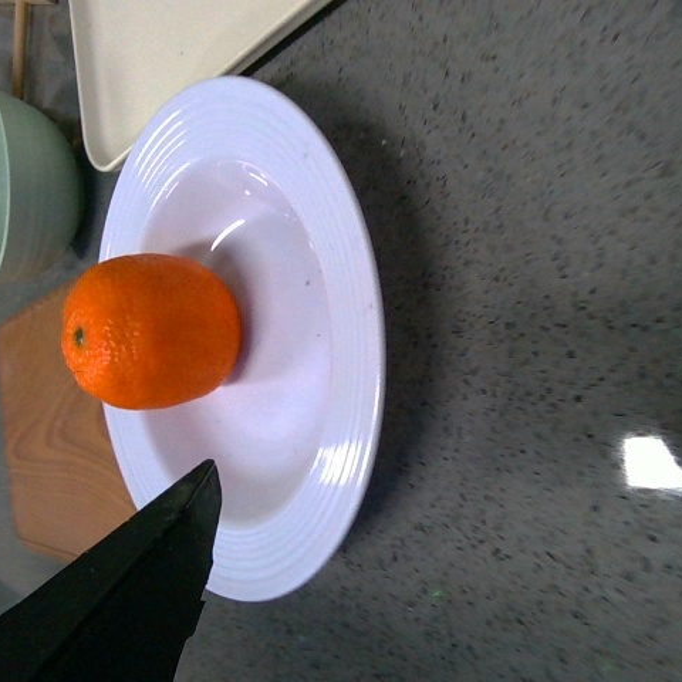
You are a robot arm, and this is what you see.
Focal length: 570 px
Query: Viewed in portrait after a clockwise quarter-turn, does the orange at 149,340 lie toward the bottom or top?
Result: top
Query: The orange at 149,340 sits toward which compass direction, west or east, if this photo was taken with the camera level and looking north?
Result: west
